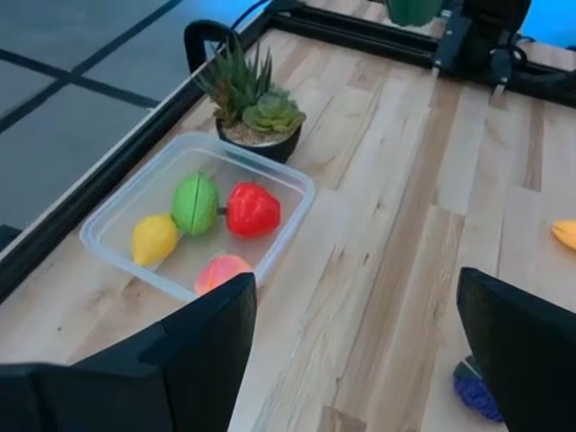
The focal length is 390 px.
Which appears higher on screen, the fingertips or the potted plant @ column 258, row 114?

The potted plant @ column 258, row 114

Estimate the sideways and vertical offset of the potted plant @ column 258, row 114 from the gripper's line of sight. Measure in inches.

3.2 in left / 0.7 in up

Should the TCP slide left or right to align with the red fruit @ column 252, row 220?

Left

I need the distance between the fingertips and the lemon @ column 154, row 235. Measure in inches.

12.6 in

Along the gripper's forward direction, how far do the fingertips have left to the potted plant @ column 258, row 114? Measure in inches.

14.3 in

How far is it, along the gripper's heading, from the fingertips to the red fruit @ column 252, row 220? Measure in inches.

10.6 in

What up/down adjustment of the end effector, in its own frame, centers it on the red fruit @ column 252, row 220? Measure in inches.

3.1 in down

